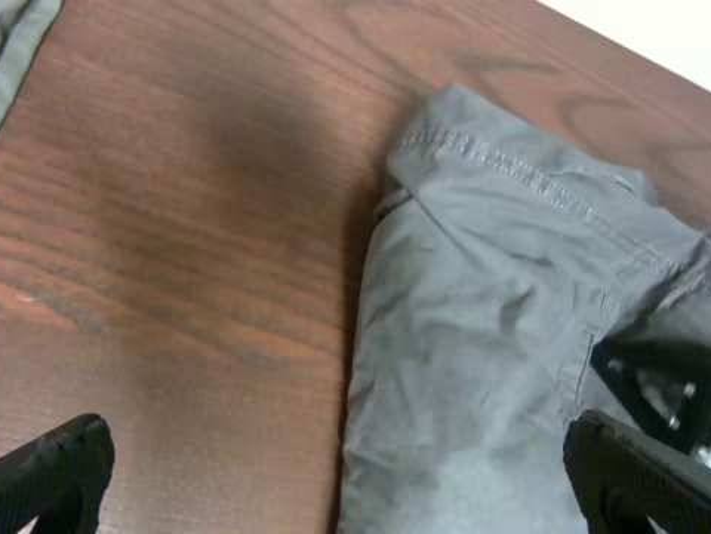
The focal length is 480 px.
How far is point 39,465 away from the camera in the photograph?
0.071 meters

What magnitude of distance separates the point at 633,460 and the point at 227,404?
0.201 meters

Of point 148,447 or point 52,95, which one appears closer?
point 148,447

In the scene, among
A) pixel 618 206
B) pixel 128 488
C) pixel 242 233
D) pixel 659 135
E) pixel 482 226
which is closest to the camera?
pixel 128 488

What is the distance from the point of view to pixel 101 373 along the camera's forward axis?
0.728 ft

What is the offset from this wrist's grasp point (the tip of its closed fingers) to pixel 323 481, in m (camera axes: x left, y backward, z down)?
(0.013, -0.155, 0.078)

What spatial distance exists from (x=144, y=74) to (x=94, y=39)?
32mm

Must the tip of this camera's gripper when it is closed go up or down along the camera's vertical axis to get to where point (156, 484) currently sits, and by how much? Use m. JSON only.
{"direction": "down", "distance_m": 0.067}

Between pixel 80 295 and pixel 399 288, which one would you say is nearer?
pixel 80 295

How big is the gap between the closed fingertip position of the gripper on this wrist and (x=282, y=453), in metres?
0.166

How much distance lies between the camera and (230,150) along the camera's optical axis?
0.901 feet

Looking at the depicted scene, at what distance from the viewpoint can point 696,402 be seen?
0.253m

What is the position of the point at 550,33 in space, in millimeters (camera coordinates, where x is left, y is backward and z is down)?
(-167, -415, -200)

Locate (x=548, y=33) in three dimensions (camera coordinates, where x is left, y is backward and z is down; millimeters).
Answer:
(-166, -415, -200)

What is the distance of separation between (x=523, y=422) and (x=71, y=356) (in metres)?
0.244

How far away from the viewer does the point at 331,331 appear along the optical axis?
10.71 inches

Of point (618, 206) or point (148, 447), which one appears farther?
point (618, 206)

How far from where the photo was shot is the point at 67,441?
0.259ft

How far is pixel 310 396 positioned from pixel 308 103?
0.587ft

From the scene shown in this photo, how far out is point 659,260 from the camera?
341 mm

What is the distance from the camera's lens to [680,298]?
339mm

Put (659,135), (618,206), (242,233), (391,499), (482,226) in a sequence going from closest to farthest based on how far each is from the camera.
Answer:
(391,499) → (242,233) → (482,226) → (618,206) → (659,135)

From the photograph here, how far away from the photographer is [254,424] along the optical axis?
243 millimetres

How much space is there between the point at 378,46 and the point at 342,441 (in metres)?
0.261

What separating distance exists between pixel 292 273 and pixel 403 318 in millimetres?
67

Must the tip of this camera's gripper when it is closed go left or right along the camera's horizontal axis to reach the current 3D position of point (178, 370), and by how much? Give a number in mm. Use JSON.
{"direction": "left", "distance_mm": 84}

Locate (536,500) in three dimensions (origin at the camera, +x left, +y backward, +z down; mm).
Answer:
(-104, -278, 135)
